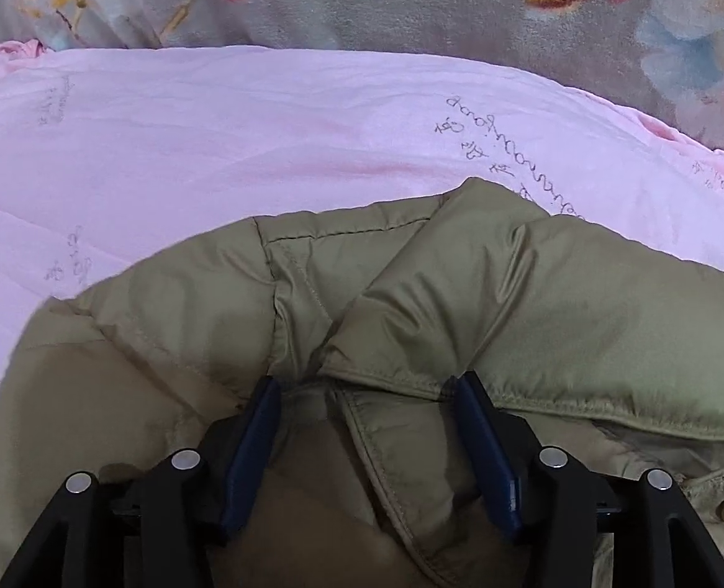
> What's the camera depth reading for point (402, 188)?
about 15.6 cm
> distance camera point (144, 363)
about 11.4 cm
> Please compute the straight-line distance between point (360, 111) and point (241, 334).
about 13.1 cm
> Is the separation between point (360, 111) and the camera under 8 cm?
no
> which is deeper point (653, 346) or point (148, 58)
point (148, 58)
> point (241, 334) further than 20 cm from cam
no
> Looking at this photo, what's the depth of point (599, 443)?
about 9.5 cm
> distance point (402, 188) and point (653, 346)
about 11.3 cm
